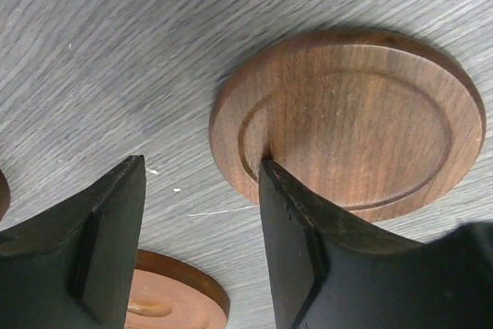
Relative to where the hand is now, is the dark wood coaster near 361,118 left or right? Format: JSON
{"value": "right"}
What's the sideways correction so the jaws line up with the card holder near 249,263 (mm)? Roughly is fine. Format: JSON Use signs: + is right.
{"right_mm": null}
